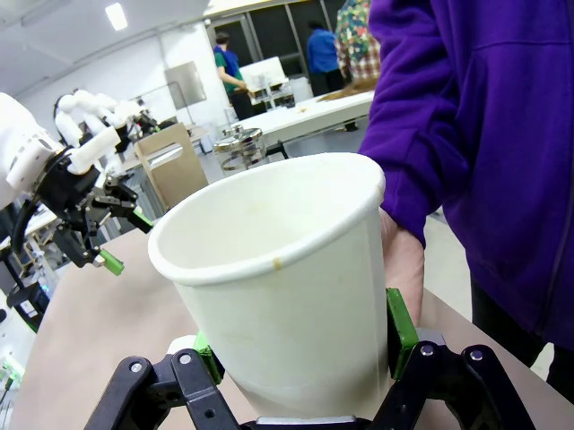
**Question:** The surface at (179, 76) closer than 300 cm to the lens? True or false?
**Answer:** false

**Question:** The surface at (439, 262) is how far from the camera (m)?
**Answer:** The depth is 1.645 m.

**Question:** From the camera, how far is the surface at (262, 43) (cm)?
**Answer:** The depth is 579.5 cm.

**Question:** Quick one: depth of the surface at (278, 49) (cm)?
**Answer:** Roughly 593.2 cm.

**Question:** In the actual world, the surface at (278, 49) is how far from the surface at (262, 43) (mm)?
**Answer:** Close to 353 mm.

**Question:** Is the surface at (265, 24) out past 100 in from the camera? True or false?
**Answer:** true

